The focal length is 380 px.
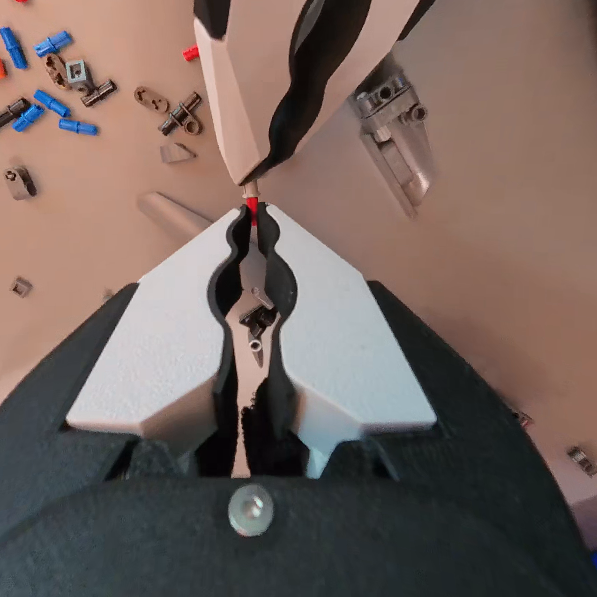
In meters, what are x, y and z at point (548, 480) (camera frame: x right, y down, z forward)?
(0.036, 0.026, 0.065)

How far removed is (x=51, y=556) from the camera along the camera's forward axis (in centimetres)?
4.7

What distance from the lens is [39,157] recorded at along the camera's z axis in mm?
157

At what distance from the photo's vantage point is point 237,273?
106 millimetres

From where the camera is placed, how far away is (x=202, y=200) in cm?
17.8

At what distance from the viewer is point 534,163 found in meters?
0.197

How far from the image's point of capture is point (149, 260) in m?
0.188

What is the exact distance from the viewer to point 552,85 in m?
0.181

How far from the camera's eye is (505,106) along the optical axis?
0.182 meters

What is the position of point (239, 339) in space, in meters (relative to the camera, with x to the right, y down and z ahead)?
(-0.036, 0.020, 0.217)

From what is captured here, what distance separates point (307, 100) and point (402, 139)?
7.7 cm

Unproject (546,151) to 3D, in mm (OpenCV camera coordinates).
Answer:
(121, -76, 195)

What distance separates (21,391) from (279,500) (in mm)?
50

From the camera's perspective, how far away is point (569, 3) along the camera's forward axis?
0.166 m
